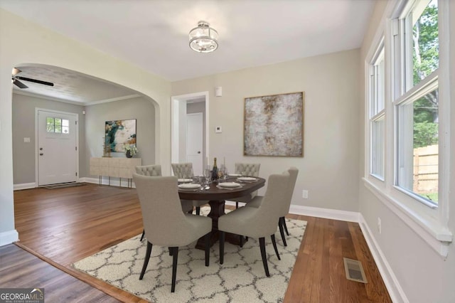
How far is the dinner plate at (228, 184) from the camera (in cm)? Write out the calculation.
Edges: (218, 184), (240, 184)
Real size ≈ 22.8 cm
Size in pixels = 240 − 218 = 22 px
Focal length ≈ 210 px
Distance = focal length × real size ÷ size in pixels = 210 × 22.8 ÷ 22 = 217.6 cm
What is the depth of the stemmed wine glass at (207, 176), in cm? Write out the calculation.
Edges: (207, 165), (207, 185)
Real size ≈ 24.5 cm
Size in pixels = 185 − 165 = 20 px
Distance = focal length × real size ÷ size in pixels = 210 × 24.5 ÷ 20 = 257.2 cm
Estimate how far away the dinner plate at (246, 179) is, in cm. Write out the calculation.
Edges: (237, 179), (257, 179)
Real size ≈ 25.6 cm
Size in pixels = 257 − 237 = 20 px
Distance = focal length × real size ÷ size in pixels = 210 × 25.6 ÷ 20 = 268.8 cm
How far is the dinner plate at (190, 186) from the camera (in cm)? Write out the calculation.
Edges: (177, 186), (201, 186)
Real size ≈ 22.2 cm
Size in pixels = 201 − 177 = 24 px
Distance = focal length × real size ÷ size in pixels = 210 × 22.2 ÷ 24 = 194.2 cm
